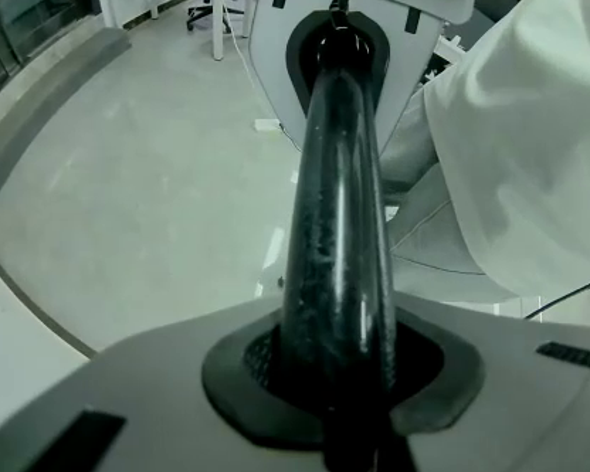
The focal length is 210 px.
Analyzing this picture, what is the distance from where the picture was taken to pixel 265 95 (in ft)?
4.10

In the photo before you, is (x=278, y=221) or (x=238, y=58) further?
(x=238, y=58)

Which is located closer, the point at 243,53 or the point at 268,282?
the point at 268,282

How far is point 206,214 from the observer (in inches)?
39.91

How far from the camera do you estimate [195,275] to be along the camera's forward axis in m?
0.94

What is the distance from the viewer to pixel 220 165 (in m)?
1.09

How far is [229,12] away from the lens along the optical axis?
1.36 meters

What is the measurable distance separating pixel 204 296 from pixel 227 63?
159.0 cm

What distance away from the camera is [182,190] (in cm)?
102.2

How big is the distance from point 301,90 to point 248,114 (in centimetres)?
132.2

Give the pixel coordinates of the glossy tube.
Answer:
[338, 207]

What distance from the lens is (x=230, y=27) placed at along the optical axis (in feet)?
4.43

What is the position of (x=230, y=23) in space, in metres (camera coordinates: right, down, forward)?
(-0.696, -1.862, 1.350)

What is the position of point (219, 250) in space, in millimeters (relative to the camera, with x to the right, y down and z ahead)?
(-342, 70, 986)

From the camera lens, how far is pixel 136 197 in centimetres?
97.5

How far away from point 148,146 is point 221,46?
3.115 feet

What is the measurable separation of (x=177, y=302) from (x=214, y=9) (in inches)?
67.72

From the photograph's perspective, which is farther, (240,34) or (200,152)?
(240,34)
